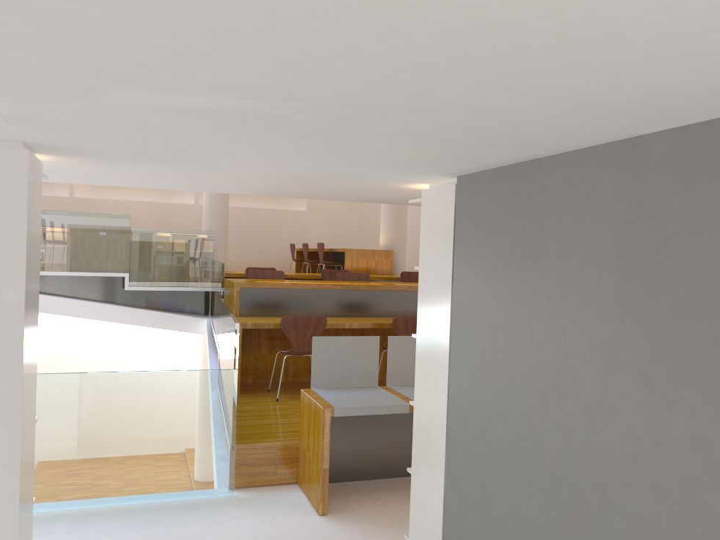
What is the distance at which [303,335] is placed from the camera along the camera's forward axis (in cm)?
528

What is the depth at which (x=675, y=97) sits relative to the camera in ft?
4.41

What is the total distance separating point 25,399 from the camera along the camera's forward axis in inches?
90.8

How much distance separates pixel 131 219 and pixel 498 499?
427 inches

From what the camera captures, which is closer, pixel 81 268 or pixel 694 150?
pixel 694 150

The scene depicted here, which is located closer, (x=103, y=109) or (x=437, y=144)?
(x=103, y=109)

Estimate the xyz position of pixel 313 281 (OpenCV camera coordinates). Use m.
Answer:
(-0.47, 0.12, 6.57)

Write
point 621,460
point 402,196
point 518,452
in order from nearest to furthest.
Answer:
point 621,460, point 518,452, point 402,196

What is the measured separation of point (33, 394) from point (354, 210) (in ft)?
36.3

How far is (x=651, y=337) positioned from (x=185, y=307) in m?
7.97

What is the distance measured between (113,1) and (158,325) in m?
8.09

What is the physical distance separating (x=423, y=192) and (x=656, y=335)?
1.57 meters

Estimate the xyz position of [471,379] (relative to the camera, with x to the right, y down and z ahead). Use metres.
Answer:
(0.45, 0.44, 2.58)

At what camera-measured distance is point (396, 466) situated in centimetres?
431

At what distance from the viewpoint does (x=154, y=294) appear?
881 centimetres

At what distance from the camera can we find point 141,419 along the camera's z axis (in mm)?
3705

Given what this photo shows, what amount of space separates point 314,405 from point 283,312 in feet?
7.57

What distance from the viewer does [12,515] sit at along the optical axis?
225 centimetres

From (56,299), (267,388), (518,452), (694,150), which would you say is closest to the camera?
(694,150)

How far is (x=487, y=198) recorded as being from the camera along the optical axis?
251cm

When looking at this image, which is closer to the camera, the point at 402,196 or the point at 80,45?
the point at 80,45

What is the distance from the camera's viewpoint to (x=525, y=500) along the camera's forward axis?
221 centimetres

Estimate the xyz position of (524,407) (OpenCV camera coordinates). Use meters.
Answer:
(0.57, 0.47, 2.23)
